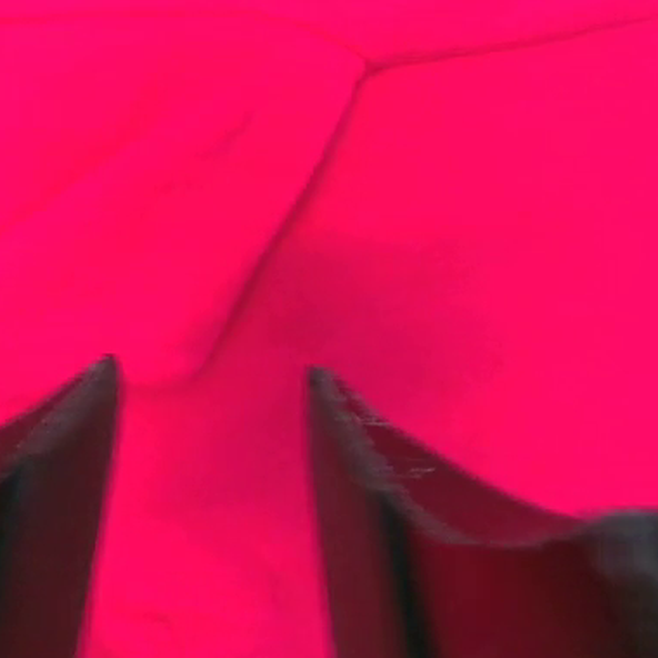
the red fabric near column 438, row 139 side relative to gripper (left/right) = Right.
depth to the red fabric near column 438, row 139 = 26.6 cm.
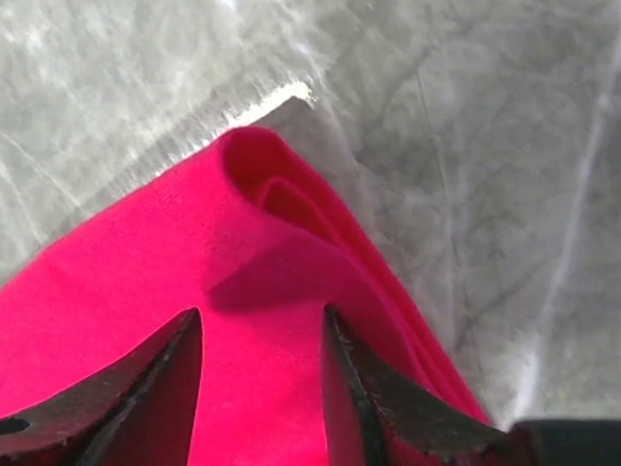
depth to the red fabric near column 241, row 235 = 15.4 cm.
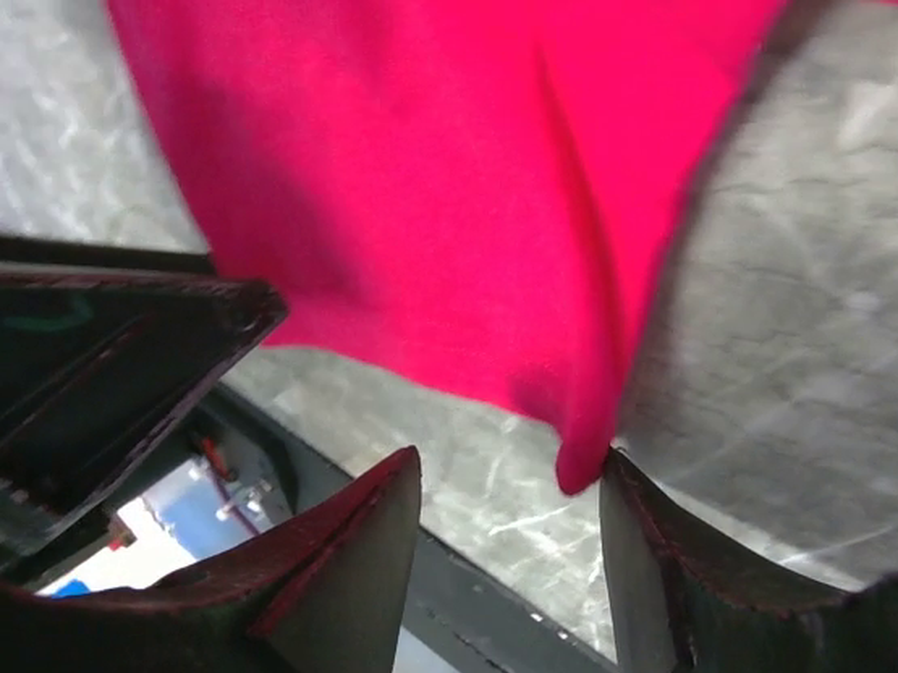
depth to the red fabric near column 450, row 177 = 12.8 cm.
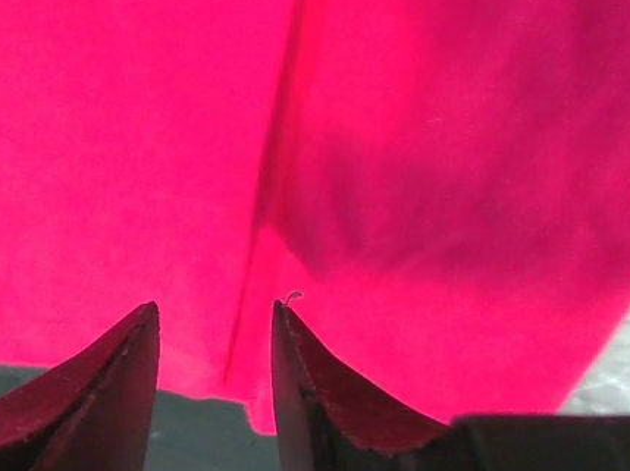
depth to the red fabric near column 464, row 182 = 16.3 cm.
